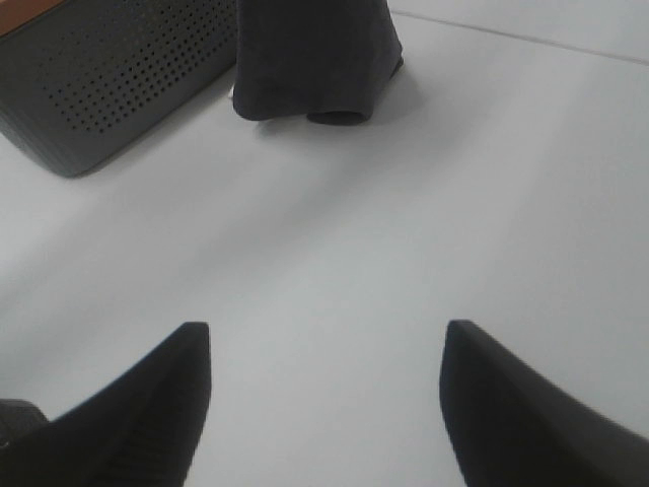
[request] Shift the hand to face the towel at pixel [315, 52]: how much over and up or down, in cm? Answer in JSON. Use signs: + is right and down.
[reply] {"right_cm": 0.0, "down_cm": -5.7}
[request] What's the camera depth reading for the towel at pixel [315, 52], in cm? Answer in JSON.
[reply] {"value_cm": 39.6}
